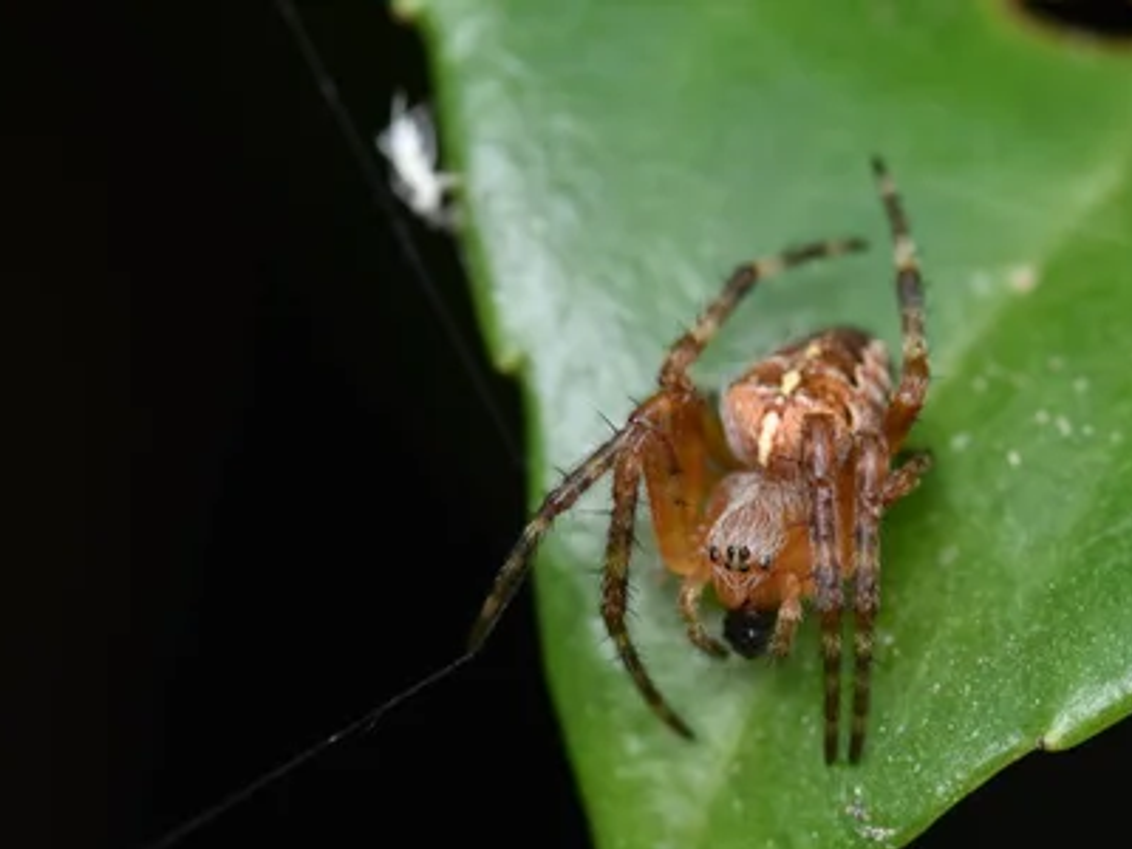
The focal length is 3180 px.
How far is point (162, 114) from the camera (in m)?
0.09
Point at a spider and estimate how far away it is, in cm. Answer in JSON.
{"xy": [762, 488], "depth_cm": 7.5}
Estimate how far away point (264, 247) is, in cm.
8.6
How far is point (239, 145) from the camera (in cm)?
8.8
